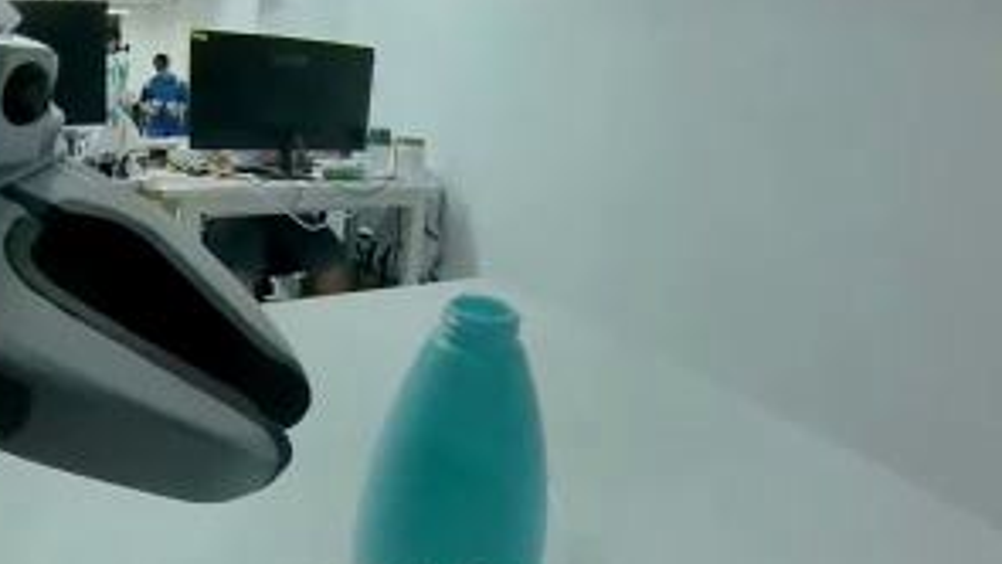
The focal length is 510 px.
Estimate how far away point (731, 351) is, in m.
1.123
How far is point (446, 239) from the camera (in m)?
1.946
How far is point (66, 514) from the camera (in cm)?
22.5
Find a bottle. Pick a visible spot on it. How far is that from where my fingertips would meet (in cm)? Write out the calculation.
Where the fingertips would meet: at (412, 557), depth ≈ 10.7 cm
Bottle: at (456, 446), depth ≈ 15.6 cm
Ahead = object depth − fingertip depth = 15.6 − 10.7 = 4.9 cm
Right of the fingertips ≈ 1.1 cm
Down from the fingertips ≈ -1.3 cm
Straight-line distance = √(ahead² + right² + down²) = √(4.9² + 1.1² + (-1.3)²) = 5.2 cm
